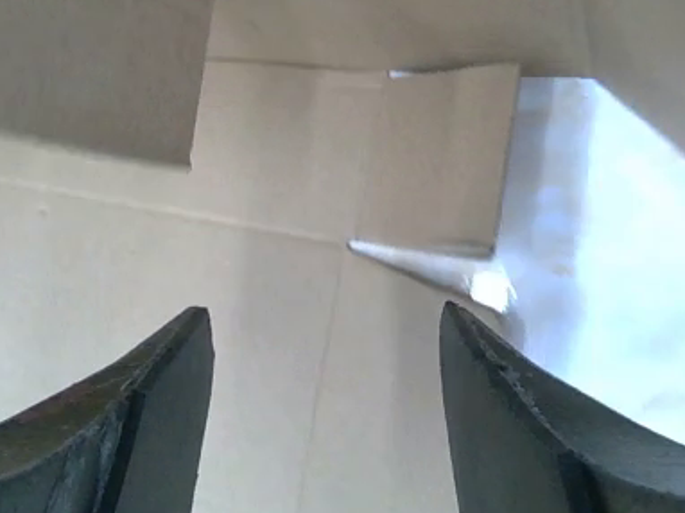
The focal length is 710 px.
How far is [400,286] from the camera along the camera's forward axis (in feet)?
0.75

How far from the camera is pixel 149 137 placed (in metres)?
0.11

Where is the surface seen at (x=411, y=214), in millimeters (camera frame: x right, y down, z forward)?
(22, -13, 220)

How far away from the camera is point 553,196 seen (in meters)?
0.21

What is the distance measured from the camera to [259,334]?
0.25 m

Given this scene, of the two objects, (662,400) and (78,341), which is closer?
(662,400)

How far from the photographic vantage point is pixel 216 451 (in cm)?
25.1

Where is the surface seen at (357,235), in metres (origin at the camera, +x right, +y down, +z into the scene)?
(0.005, -0.007, 0.235)

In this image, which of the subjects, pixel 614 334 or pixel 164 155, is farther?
pixel 614 334

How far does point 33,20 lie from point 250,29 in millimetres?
132

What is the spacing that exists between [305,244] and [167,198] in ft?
0.20

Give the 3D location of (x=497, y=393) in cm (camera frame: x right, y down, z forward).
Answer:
(2.2, 1.9, 9.9)

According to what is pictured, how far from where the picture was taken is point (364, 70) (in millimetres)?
236

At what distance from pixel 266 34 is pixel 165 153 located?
0.402 ft

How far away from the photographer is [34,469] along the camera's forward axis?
0.07 meters

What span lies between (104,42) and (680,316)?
17.0 centimetres

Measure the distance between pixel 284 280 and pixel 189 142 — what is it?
0.14 meters

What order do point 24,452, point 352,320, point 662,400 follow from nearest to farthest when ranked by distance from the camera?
point 24,452
point 662,400
point 352,320

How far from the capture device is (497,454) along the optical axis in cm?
10.0

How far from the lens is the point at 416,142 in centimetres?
22.1

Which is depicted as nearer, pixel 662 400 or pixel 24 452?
pixel 24 452

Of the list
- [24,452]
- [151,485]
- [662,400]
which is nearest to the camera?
[24,452]

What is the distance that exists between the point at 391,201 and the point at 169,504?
13.5cm
